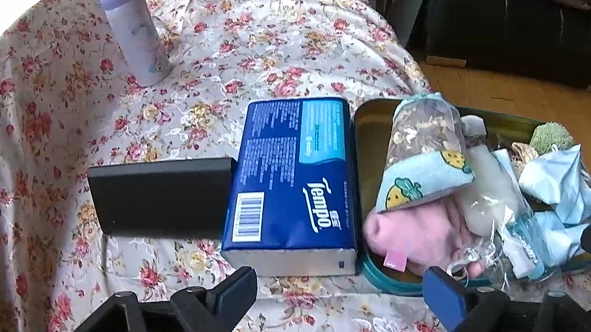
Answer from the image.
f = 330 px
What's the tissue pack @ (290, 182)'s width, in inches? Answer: It measures about 4 inches.
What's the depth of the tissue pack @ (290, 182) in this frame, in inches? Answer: Roughly 9 inches from the viewpoint.
